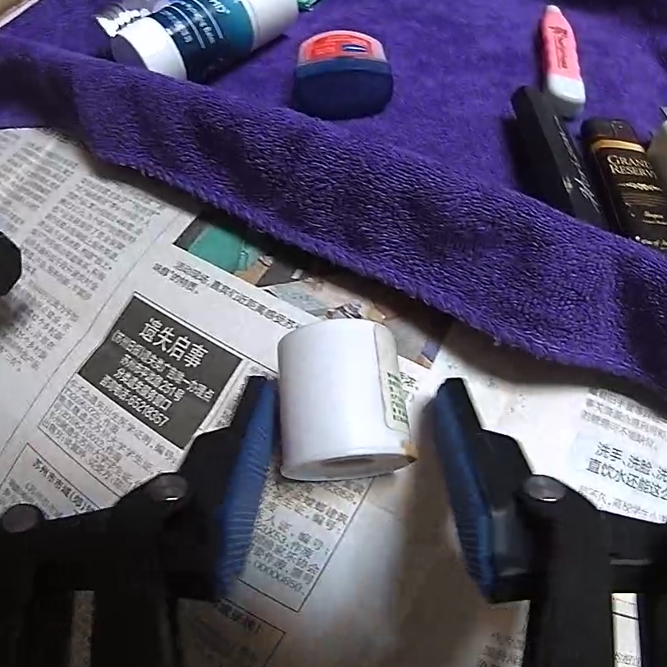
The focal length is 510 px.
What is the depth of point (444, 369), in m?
0.13
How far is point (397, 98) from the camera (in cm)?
18.7
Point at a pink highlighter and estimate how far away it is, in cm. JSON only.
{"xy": [561, 62], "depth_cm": 18.6}
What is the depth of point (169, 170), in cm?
15.3
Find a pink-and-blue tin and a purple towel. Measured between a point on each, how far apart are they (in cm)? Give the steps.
Pink-and-blue tin: at (344, 75), depth: about 16.6 cm
Purple towel: at (428, 181), depth: about 12.0 cm
Gap across the image: about 5.0 cm
Depth gap = 16.6 - 12.0 = 4.6 cm
Straight-line distance = sqrt(gap across the image^2 + depth gap^2) = sqrt(5.0^2 + 4.6^2) = 6.8 cm
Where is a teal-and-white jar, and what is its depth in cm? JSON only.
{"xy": [215, 21], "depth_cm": 17.4}
